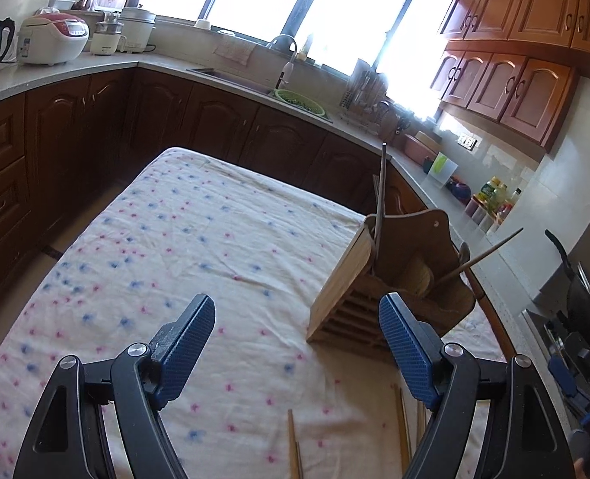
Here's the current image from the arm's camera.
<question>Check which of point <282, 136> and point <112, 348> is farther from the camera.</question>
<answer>point <282, 136></answer>
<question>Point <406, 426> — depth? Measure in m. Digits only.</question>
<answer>0.229</answer>
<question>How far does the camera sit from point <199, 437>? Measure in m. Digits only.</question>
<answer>0.160</answer>
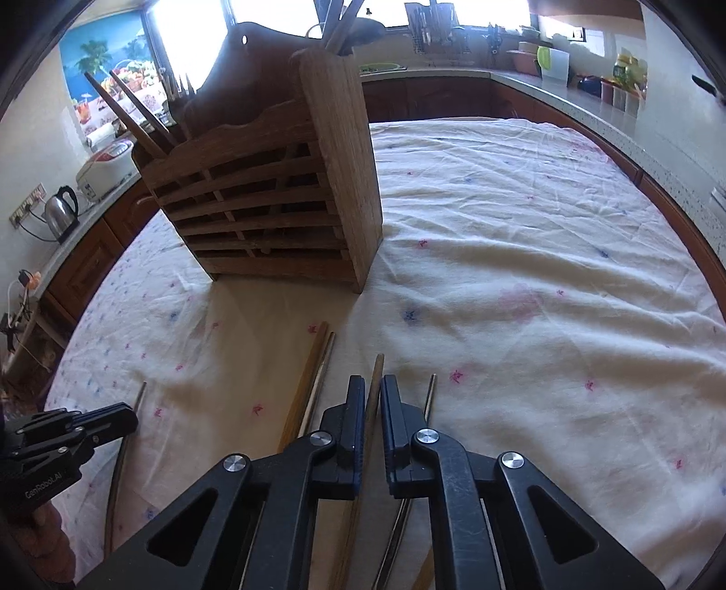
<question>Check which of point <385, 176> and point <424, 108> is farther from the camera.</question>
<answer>point <424, 108></answer>
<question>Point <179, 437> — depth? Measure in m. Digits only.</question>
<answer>0.127</answer>
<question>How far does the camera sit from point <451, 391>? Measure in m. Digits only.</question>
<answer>0.124</answer>
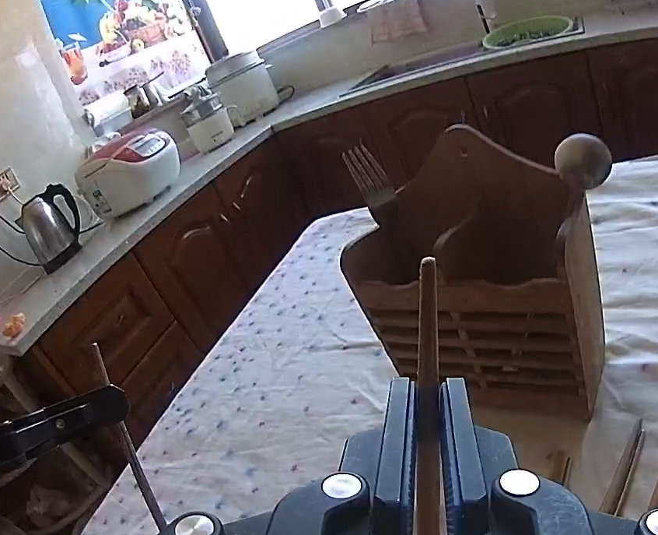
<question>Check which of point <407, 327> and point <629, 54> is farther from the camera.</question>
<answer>point <629, 54></answer>
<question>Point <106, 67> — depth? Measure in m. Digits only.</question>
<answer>1.804</answer>
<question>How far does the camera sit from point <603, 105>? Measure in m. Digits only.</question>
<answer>1.094</answer>
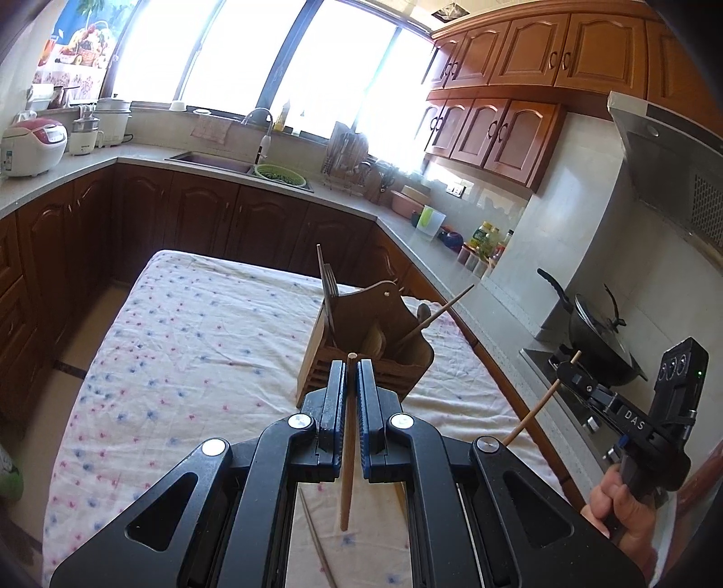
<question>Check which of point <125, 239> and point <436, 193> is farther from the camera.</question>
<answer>point <436, 193></answer>
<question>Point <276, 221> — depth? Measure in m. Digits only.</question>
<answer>1.305</answer>
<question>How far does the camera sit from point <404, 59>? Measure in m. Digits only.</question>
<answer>1.503</answer>
